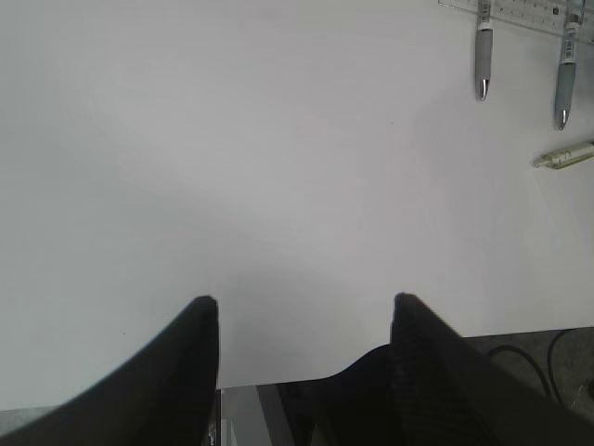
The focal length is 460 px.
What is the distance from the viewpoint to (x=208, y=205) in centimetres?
34.5

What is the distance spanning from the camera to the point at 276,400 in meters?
0.762

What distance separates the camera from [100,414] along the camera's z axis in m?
0.068

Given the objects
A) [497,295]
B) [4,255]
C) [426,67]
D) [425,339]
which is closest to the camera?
[425,339]

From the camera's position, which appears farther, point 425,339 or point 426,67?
point 426,67

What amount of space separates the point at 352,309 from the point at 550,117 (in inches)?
9.36

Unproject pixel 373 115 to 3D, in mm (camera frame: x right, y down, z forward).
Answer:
(61, -74, 365)

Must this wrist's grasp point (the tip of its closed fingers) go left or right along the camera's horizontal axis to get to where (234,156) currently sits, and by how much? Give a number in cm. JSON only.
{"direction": "left", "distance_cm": 5.0}

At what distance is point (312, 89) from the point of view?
1.158ft

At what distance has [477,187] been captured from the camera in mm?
389

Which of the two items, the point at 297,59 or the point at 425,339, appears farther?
the point at 297,59

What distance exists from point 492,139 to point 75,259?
342 mm

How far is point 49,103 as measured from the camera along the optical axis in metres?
0.318

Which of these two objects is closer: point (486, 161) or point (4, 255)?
point (4, 255)

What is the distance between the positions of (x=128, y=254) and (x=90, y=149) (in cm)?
8.0

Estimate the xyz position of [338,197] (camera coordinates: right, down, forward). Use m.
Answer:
(0.033, -0.008, 0.365)

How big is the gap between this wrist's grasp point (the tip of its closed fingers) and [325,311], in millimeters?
257

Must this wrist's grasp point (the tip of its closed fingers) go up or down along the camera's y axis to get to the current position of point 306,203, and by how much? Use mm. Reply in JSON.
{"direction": "up", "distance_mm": 35}

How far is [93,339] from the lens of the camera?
0.336m

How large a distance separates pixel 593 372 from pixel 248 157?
123.3cm

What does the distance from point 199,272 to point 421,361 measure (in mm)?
272

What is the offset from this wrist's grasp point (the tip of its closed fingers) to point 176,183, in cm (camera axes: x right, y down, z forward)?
(-9.2, -5.0, 21.8)

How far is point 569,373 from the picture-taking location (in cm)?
114.0

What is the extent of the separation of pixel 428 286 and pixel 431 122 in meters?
0.137

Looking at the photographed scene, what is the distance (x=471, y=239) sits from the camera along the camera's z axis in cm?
39.2

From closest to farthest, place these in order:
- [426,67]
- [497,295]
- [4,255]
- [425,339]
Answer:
1. [425,339]
2. [4,255]
3. [426,67]
4. [497,295]

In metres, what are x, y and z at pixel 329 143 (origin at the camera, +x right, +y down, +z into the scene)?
(0.025, -0.051, 0.360)
